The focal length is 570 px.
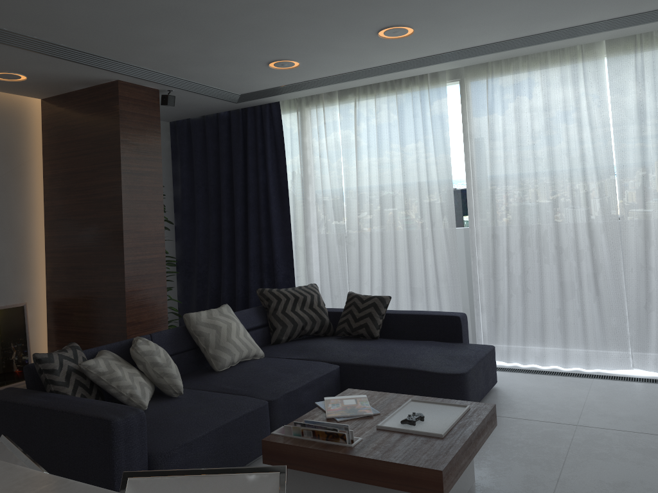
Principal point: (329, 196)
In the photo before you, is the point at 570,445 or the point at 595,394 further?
the point at 595,394

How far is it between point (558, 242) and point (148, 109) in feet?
11.9

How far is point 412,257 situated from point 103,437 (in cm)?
336

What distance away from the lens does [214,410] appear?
295 cm

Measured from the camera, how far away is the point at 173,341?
3.77m

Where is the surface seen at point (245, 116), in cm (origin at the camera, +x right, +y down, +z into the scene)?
(-91, -87, 618)

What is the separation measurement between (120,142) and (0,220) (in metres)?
1.35

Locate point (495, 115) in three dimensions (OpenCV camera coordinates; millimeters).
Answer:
(1415, -685, 4816)

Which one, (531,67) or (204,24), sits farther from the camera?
(531,67)

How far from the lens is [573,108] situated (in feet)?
14.9

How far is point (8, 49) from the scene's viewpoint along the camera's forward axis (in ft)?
12.6

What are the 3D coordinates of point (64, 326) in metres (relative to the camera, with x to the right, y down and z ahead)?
(-2.34, 1.16, 5.02)

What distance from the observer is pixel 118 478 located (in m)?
2.30

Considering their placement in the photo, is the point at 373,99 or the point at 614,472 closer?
the point at 614,472

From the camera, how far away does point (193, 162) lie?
653 centimetres

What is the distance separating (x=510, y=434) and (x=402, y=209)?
2.46 m

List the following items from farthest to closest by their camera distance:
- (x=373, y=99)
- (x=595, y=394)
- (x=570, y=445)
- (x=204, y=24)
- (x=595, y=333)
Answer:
(x=373, y=99)
(x=595, y=333)
(x=595, y=394)
(x=204, y=24)
(x=570, y=445)

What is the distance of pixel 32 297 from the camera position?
517 centimetres

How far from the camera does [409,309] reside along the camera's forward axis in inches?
206

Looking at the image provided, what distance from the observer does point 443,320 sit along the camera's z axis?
4.40 meters

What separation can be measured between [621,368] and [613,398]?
2.22ft

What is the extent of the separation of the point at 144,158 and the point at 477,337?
330 centimetres

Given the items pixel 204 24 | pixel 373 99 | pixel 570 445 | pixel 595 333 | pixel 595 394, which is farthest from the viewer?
pixel 373 99
